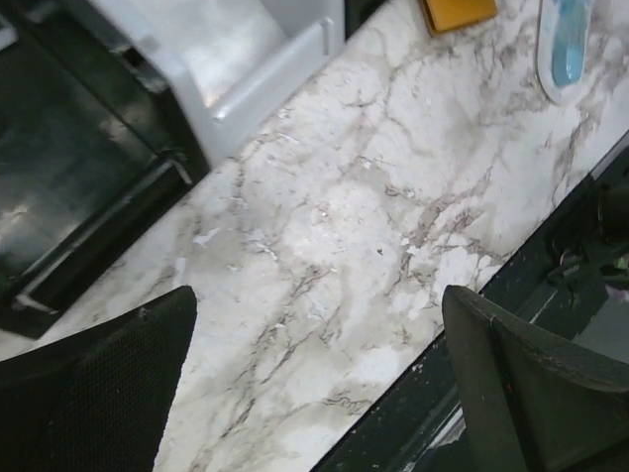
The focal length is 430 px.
Prompt: what depth is the spot at pixel [231, 453] at
Response: approx. 27.7 centimeters

Prompt: Between the spot at pixel [546, 166] and the spot at pixel [523, 406], which is further from where the shot was taken?
Response: the spot at pixel [546, 166]

Prompt: Looking at this photo, what's the depth of the spot at pixel [111, 431]?
Response: approx. 9.5 centimeters

Prompt: Find the distance between the spot at pixel [581, 360] and the camera.
Response: approx. 7.8 centimeters

